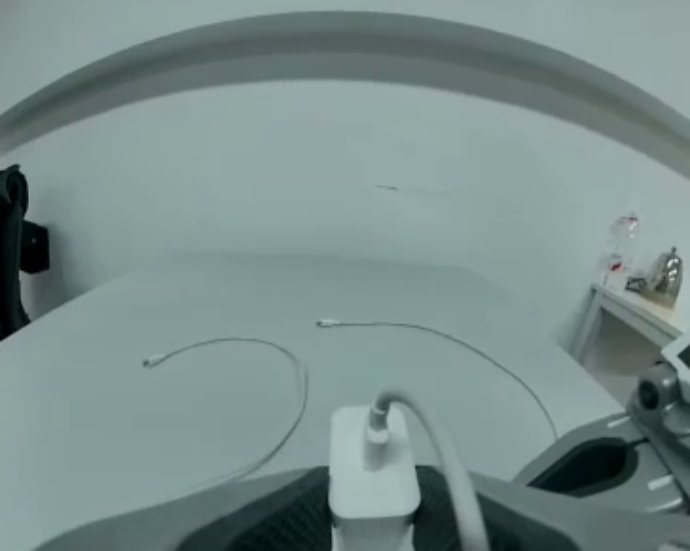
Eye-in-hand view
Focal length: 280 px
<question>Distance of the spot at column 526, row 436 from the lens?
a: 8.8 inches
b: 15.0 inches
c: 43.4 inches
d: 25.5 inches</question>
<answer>a</answer>
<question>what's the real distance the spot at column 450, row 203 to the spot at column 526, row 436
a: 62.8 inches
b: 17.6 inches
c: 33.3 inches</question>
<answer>c</answer>
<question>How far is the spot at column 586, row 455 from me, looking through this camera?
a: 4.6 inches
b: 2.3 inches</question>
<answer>a</answer>
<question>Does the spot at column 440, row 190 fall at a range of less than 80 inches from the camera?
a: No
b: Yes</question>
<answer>b</answer>
